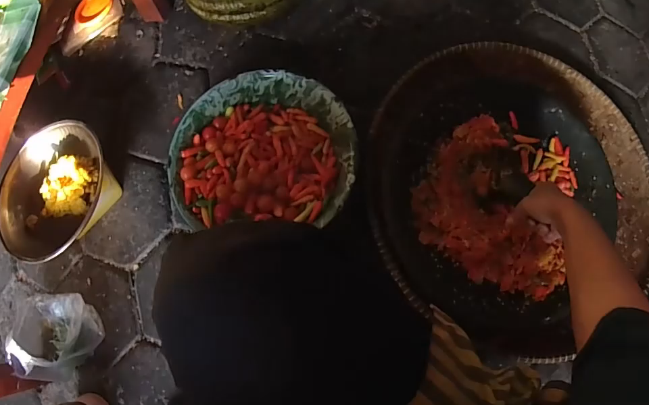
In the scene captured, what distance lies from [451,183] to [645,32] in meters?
0.741

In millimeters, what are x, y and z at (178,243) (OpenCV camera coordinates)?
(-120, 30, 323)

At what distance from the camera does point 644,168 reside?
647 mm

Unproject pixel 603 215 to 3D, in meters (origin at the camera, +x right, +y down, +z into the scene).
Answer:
(0.470, 0.006, 0.594)

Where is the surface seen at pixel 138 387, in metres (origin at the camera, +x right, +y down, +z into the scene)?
(-0.341, 0.312, 0.634)

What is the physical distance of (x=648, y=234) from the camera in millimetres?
622

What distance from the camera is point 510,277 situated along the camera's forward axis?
589 mm

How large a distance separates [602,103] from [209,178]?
74.3cm

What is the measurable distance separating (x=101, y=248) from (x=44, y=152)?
0.221 meters

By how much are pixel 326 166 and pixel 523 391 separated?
44.8cm

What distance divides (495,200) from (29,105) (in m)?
0.991

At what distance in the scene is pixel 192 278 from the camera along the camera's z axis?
306 mm

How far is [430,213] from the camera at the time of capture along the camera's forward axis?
614 mm

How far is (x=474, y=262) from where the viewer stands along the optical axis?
1.968 ft

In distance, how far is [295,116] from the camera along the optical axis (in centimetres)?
69.5

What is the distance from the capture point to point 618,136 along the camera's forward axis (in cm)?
68.0

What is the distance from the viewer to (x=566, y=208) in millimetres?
448
